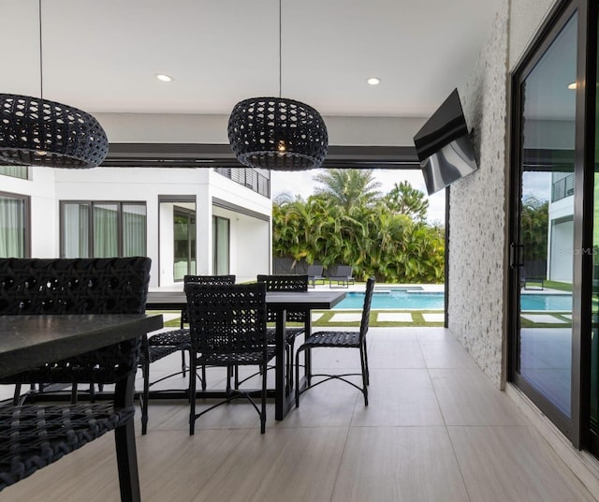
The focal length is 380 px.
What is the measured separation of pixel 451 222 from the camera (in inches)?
206

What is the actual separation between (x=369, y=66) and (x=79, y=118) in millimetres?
2760

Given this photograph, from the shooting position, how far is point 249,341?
2270 millimetres

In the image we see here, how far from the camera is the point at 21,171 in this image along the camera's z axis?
7727mm

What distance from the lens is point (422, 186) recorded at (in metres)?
18.7

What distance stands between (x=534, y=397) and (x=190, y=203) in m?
9.19

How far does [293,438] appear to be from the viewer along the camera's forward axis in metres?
2.16

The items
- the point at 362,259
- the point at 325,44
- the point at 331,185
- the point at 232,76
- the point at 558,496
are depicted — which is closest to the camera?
the point at 558,496

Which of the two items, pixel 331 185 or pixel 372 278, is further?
pixel 331 185

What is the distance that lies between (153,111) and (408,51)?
3445 mm

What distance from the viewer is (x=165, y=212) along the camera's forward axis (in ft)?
31.9

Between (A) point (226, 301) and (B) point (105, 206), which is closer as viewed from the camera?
(A) point (226, 301)

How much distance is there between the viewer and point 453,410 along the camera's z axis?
253 cm

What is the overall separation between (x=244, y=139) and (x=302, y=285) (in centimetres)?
153

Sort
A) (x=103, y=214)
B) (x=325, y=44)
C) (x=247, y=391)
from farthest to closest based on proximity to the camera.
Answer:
(x=103, y=214)
(x=325, y=44)
(x=247, y=391)

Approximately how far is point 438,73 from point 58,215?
29.3 ft

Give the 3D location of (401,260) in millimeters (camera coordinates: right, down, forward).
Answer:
(3918, 376, 14438)

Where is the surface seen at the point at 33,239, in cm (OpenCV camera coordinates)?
(-568, -25, 805)

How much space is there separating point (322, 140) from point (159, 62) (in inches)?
87.2

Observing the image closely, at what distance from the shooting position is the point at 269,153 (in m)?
2.67

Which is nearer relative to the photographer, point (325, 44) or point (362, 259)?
point (325, 44)

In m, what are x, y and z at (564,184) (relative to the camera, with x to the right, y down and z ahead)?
(1.44, -0.36, 2.04)

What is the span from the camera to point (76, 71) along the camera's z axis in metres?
4.04
